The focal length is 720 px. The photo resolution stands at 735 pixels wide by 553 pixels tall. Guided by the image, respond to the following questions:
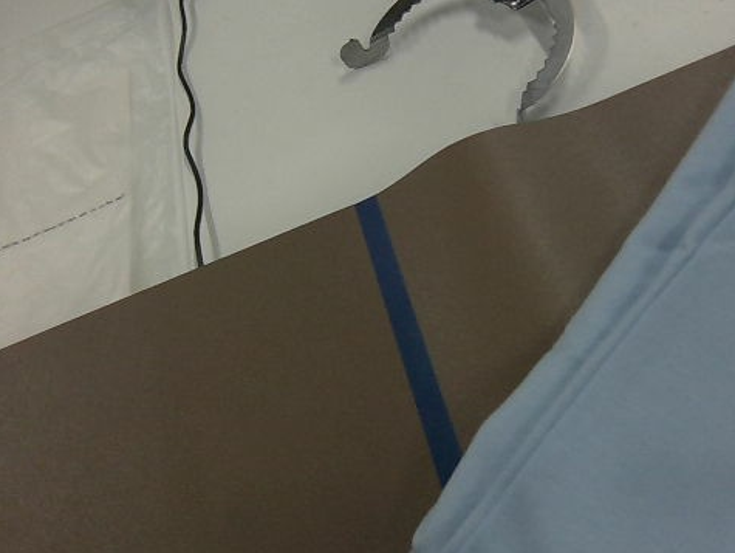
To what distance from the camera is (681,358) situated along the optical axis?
0.762ft

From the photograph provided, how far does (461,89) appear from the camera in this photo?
0.46m

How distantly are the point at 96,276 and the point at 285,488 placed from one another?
0.28 meters

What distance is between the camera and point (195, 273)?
1.032 feet

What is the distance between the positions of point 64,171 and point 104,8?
0.581 ft

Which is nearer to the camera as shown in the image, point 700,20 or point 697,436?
point 697,436

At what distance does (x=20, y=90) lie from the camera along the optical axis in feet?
1.99

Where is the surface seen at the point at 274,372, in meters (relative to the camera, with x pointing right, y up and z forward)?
(-0.036, -0.037, 0.280)

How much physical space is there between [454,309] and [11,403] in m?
0.19

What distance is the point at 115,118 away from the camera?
54.9cm

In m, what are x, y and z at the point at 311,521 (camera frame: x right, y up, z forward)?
(-0.019, -0.083, 0.249)

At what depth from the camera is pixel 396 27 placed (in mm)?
501

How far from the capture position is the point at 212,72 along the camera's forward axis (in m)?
0.54

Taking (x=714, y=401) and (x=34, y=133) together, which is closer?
(x=714, y=401)

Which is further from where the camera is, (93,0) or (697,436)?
(93,0)

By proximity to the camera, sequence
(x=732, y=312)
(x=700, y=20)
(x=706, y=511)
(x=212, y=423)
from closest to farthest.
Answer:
(x=706, y=511)
(x=732, y=312)
(x=212, y=423)
(x=700, y=20)

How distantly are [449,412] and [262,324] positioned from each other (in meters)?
0.09

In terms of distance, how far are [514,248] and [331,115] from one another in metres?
0.24

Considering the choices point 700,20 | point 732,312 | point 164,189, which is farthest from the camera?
point 164,189

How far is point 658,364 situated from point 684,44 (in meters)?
0.27

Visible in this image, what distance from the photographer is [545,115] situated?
424 mm

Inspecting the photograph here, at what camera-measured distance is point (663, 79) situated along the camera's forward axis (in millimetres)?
287

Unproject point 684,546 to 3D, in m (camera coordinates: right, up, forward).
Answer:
(0.093, -0.079, 0.210)
